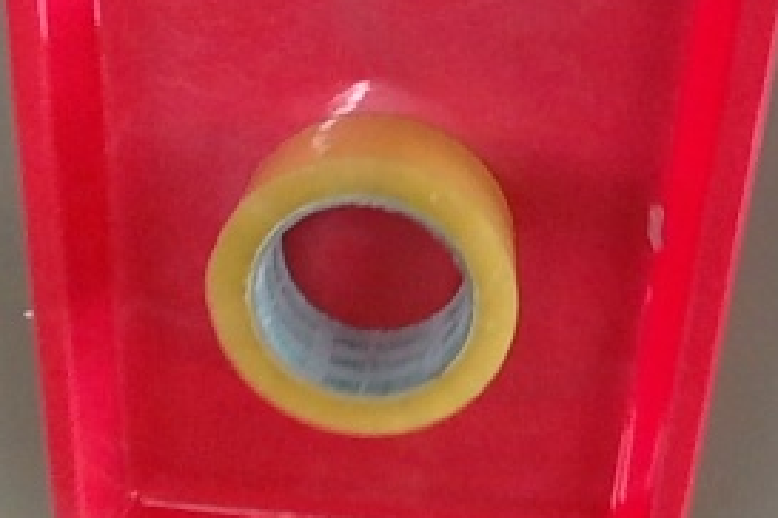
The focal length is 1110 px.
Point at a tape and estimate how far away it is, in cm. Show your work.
Location: (351, 379)
Edges: (361, 115), (361, 434)
Size in the image = 434 - 115 = 319 px
Physical size ≈ 12.0 cm
Depth = focal length × physical size / size in the image = 1110 × 12.0 / 319 = 41.8 cm
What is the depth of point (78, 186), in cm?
42.2
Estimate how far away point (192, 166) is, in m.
0.434
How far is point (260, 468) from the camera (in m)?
0.489
